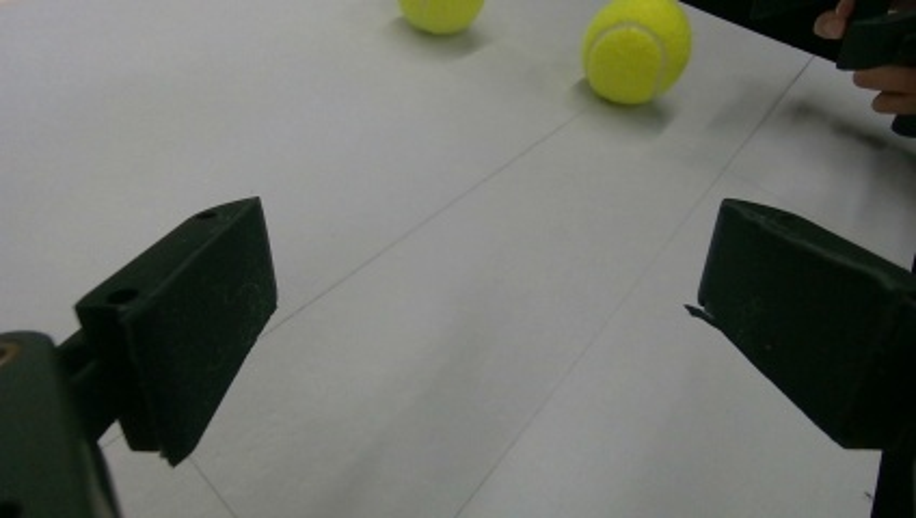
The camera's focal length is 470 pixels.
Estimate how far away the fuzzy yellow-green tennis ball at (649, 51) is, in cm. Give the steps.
Physical span ≈ 6.3 cm
Edge pixels: (584, 51), (690, 51)
Span in pixels = 690 - 584 = 106 px
Distance = focal length * physical span / span in pixels = 470 * 6.3 / 106 = 27.9 cm
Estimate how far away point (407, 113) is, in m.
0.276
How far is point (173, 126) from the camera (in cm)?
23.7
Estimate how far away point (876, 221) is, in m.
0.278
